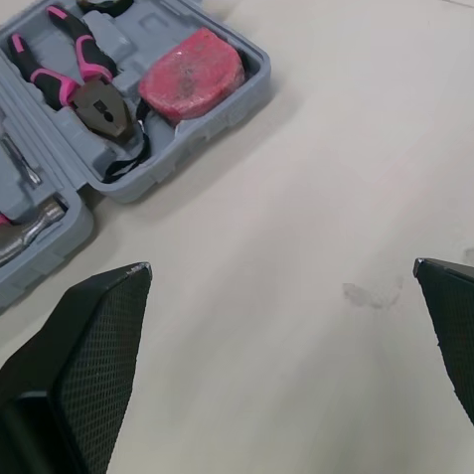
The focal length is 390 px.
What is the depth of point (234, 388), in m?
0.172
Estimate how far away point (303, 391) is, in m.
0.165
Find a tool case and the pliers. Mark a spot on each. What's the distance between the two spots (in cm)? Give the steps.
Tool case: at (63, 151), depth: about 22.8 cm
Pliers: at (96, 100), depth: about 23.8 cm
Difference in the image plane: about 3.7 cm
Depth difference = 23.8 - 22.8 = 1.0 cm
Total distance = sqrt(difference in the image plane^2 + depth difference^2) = sqrt(3.7^2 + 1.0^2) = 3.8 cm
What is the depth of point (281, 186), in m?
0.216
